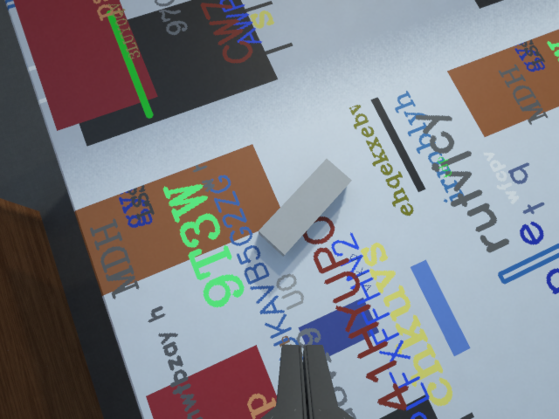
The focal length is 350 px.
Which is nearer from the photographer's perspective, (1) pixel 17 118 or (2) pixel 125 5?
(2) pixel 125 5

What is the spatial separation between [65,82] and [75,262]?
737mm

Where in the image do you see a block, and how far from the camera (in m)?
[304, 207], 0.272 m

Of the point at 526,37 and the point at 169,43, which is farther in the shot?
the point at 526,37

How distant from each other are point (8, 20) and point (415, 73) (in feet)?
4.08

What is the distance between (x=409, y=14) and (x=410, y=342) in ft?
0.98

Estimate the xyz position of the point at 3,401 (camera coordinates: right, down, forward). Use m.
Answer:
(-0.452, 0.314, 0.572)

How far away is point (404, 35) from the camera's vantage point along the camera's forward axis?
1.082ft

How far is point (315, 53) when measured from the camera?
1.048 ft

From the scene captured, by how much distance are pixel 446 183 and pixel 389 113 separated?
8.0cm

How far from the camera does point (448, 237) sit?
0.955 feet

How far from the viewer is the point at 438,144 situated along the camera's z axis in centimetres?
30.8

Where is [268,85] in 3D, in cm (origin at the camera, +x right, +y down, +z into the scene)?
(-1.0, -11.0, 31.0)

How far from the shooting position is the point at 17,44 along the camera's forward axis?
3.336ft

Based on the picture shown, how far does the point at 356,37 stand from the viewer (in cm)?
32.6

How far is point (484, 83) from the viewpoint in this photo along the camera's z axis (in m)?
0.33

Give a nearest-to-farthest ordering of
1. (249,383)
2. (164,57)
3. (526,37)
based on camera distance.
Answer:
(249,383)
(164,57)
(526,37)

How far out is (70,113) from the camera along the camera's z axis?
292 mm
